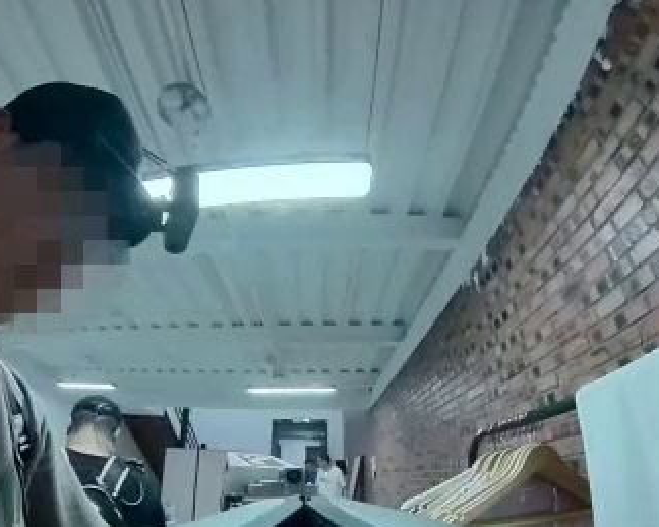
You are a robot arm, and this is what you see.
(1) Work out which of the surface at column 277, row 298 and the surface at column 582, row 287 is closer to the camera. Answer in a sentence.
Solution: The closer one is the surface at column 582, row 287.
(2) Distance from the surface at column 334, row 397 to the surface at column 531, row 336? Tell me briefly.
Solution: Estimated: 3.000 metres.
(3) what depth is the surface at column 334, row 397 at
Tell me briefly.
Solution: 3.603 metres.
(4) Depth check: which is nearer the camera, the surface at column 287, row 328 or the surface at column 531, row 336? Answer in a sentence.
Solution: The nearer one is the surface at column 531, row 336.
